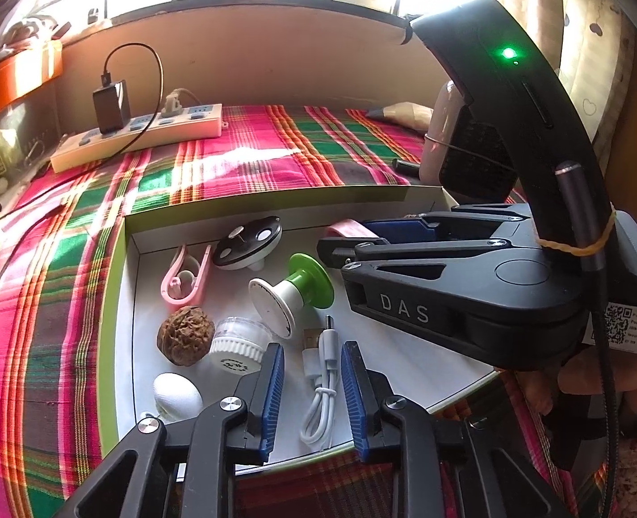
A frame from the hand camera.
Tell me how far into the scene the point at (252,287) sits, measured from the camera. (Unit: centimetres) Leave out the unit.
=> 13
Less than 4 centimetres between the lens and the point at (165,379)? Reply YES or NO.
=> NO.
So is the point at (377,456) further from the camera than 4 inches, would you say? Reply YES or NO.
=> NO.
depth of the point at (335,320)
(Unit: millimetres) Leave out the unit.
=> 151
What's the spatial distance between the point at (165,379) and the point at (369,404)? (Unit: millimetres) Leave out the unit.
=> 81
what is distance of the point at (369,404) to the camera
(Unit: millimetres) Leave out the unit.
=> 76
